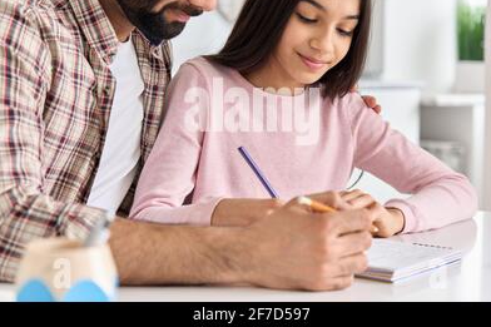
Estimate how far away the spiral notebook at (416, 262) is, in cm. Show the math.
Edges: (369, 248), (457, 261)
Real size ≈ 11.5 cm
Size in pixels = √((457 - 369)² + (261 - 248)²) = 89 px
Focal length ≈ 1520 px
Distance = focal length × real size / size in pixels = 1520 × 11.5 / 89 = 196.4 cm
